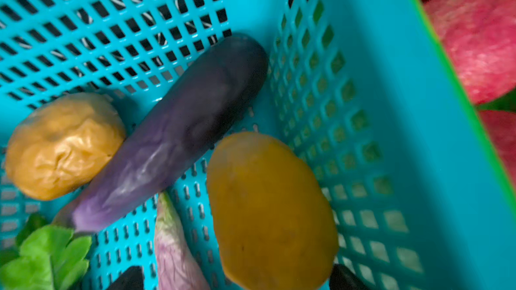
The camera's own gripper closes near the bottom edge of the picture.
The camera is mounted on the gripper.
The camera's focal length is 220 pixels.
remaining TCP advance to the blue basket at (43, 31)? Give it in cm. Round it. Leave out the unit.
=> 8
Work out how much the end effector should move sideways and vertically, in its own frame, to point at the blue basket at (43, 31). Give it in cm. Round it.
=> left by 11; up by 9
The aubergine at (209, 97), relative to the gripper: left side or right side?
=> left
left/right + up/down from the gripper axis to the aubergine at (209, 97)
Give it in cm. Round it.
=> left by 2; up by 5
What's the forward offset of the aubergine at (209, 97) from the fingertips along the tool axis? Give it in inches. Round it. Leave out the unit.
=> 3
